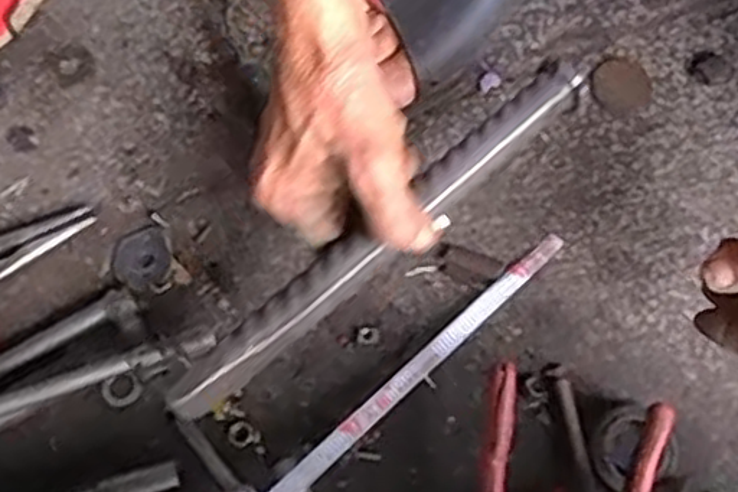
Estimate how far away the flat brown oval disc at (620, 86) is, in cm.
53.5
